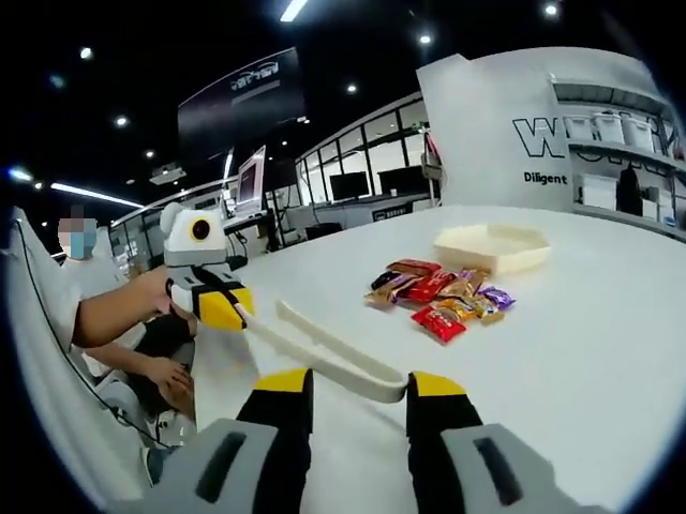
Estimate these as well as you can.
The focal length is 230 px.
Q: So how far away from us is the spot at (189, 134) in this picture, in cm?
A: Approximately 62.6 centimetres.
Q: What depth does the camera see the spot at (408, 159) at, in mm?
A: Approximately 3447 millimetres.
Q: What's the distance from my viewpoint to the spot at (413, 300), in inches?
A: Approximately 9.9 inches.
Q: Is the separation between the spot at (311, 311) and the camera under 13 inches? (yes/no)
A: Yes.
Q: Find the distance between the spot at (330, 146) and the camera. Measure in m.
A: Approximately 4.567 metres.
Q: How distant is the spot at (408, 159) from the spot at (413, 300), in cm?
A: Approximately 382.7 centimetres.
